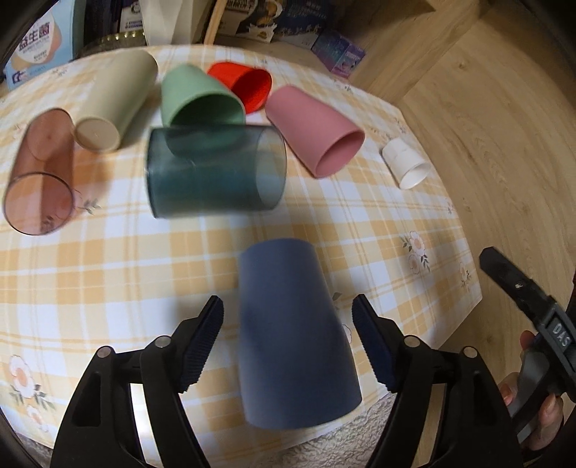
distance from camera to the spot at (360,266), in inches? Around 8.6 inches
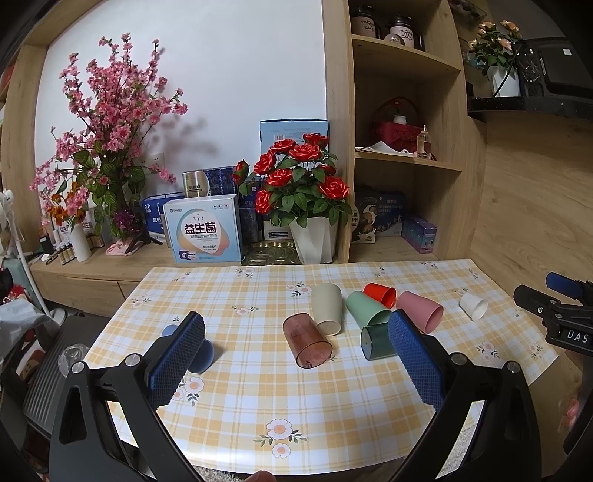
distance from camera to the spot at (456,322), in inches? Around 17.7 inches
